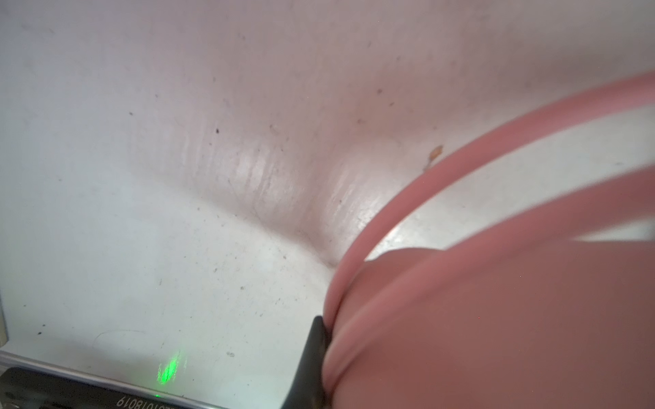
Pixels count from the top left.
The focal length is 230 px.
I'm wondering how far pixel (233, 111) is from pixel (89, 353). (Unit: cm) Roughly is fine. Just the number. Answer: 20
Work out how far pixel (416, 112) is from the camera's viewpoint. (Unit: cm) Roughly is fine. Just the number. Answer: 8
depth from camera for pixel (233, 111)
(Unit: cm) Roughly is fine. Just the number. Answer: 8
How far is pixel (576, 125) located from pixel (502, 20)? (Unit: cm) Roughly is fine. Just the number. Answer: 5
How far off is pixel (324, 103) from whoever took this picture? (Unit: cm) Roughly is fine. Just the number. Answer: 8
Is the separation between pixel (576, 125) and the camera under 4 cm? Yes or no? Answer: No
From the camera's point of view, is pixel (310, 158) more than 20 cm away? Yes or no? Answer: No
